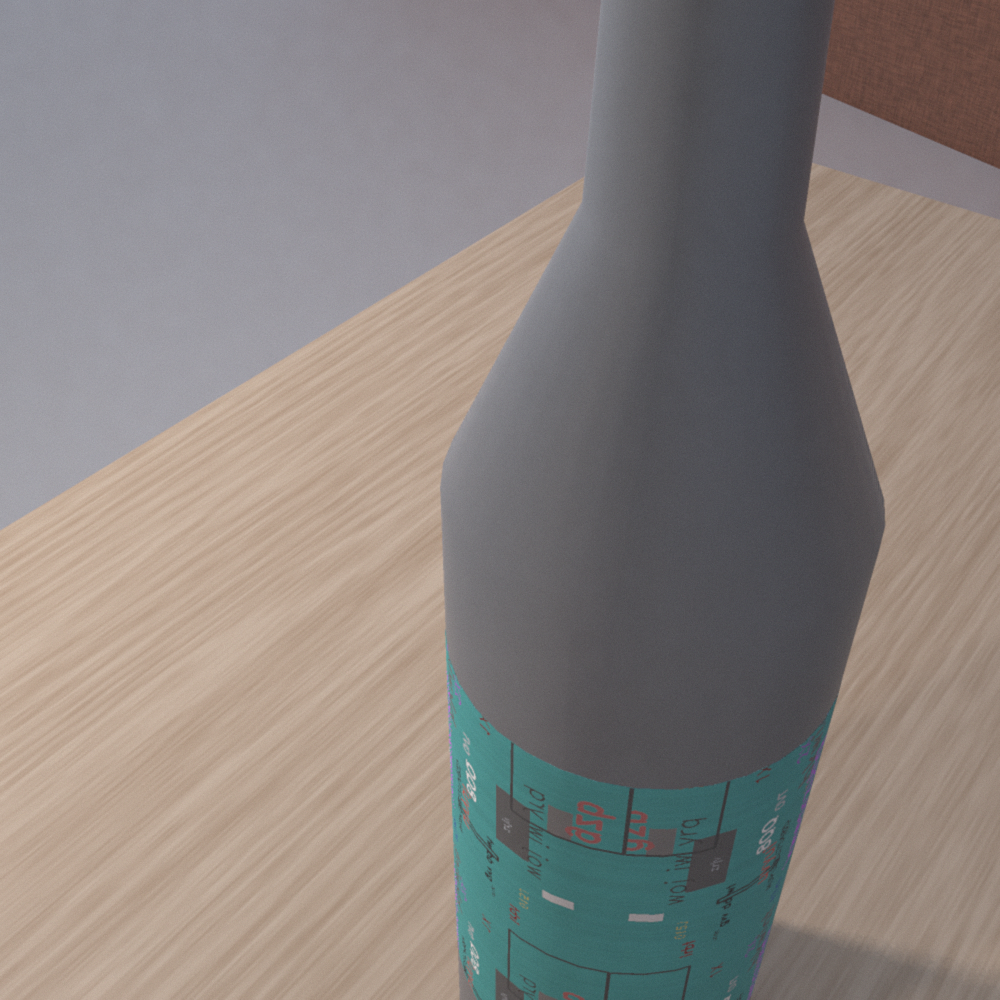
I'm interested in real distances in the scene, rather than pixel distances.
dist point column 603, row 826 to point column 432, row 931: 0.15m
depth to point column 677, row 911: 0.23m
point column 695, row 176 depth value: 0.15m
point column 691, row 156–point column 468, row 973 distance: 0.21m
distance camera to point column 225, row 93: 3.16m
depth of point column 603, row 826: 0.21m
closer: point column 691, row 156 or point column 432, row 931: Point column 691, row 156
